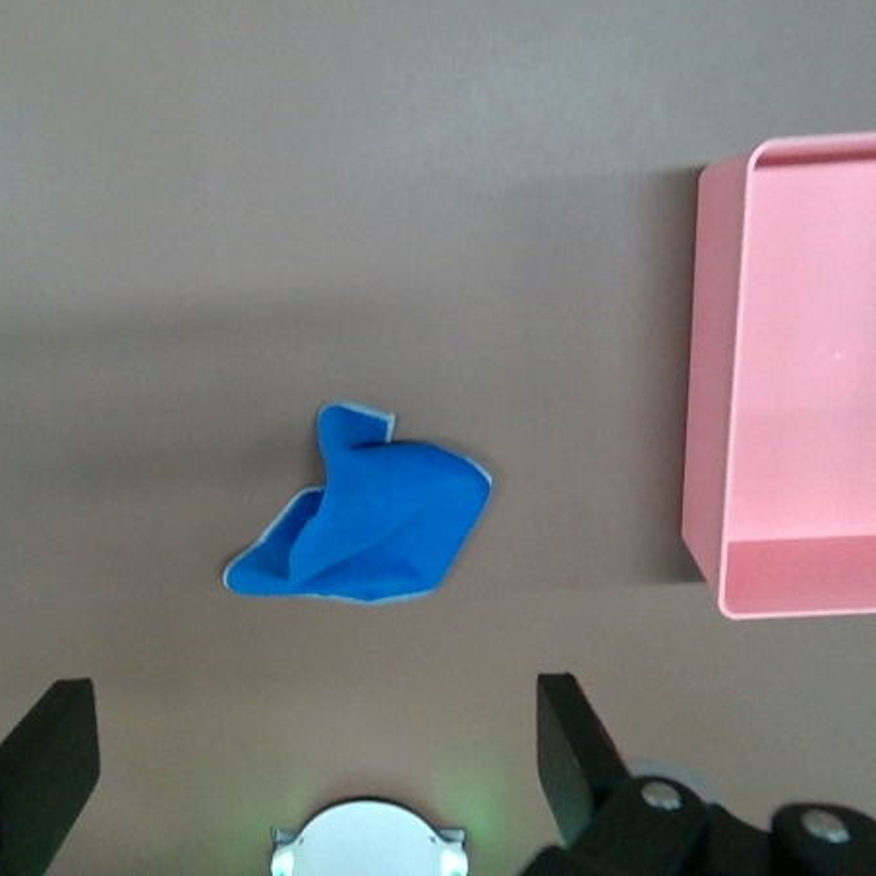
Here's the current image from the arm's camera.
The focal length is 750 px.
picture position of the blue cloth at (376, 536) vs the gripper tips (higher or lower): higher
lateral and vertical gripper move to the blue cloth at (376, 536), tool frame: right: 2.0 cm and down: 8.8 cm
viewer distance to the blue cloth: 60.0 cm
